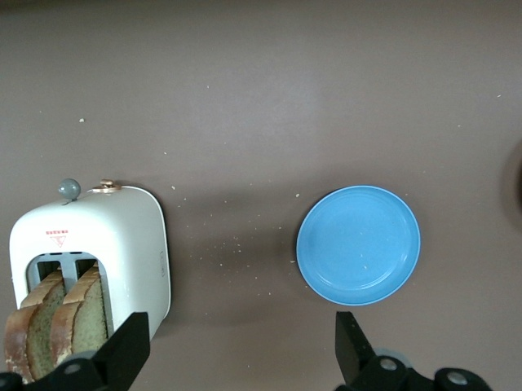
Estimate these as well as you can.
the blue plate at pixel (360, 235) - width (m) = 0.197
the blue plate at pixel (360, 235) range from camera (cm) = 51.4
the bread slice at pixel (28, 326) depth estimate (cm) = 29.5
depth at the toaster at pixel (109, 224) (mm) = 345
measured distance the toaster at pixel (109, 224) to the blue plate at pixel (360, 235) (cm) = 36.9
